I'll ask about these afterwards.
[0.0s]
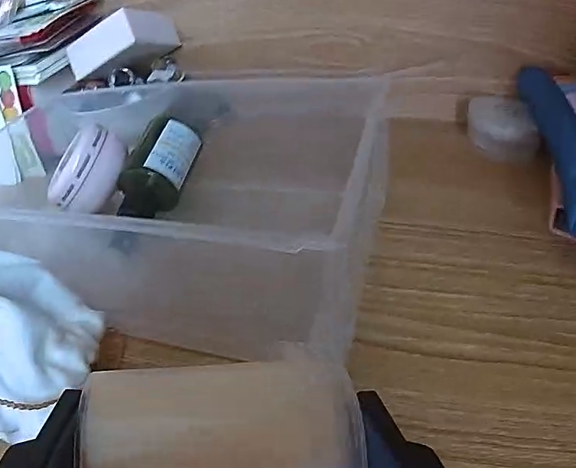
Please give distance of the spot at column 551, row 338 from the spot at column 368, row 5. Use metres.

0.283 m

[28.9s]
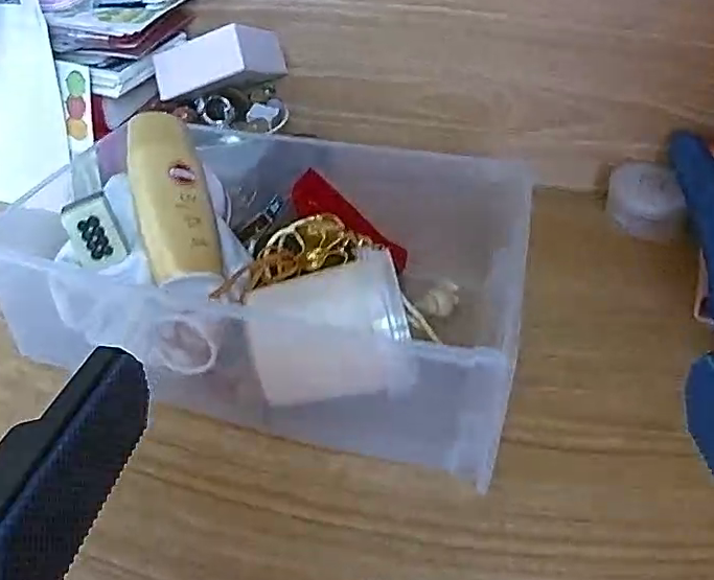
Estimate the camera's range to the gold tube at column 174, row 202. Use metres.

0.309 m

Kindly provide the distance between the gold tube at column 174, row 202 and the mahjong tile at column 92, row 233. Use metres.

0.044 m

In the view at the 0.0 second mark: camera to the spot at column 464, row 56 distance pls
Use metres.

0.353 m

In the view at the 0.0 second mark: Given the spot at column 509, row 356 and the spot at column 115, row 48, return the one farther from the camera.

the spot at column 115, row 48

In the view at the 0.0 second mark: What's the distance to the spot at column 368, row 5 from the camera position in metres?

0.351 m

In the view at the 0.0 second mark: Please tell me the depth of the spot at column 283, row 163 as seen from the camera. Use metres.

0.308 m

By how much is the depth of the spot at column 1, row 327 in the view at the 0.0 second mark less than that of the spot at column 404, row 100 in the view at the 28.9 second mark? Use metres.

0.307 m

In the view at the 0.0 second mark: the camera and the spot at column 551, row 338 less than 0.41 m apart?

yes

